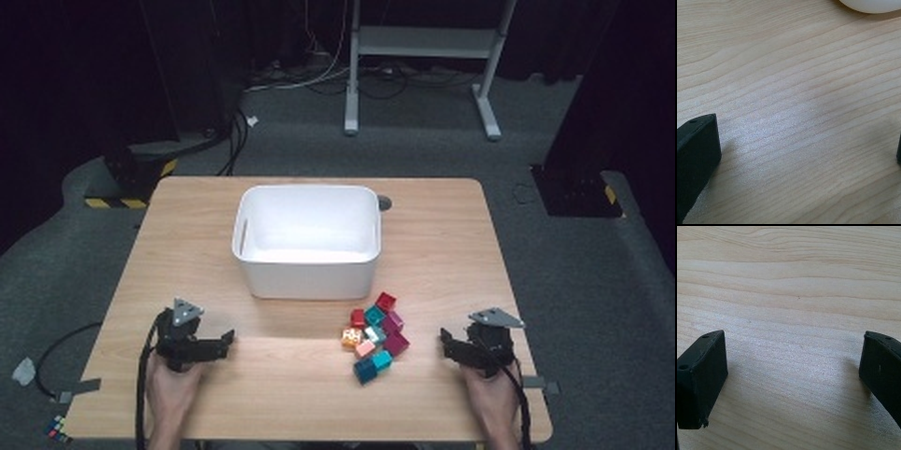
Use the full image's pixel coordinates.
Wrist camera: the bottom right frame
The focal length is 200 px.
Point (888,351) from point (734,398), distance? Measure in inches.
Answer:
2.8 inches
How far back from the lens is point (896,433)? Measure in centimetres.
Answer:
9.4 centimetres
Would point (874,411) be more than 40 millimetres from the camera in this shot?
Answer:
yes
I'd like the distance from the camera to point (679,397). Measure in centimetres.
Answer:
6.1 centimetres
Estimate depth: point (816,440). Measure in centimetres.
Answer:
9.1 centimetres
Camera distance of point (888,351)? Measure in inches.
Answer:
3.0 inches
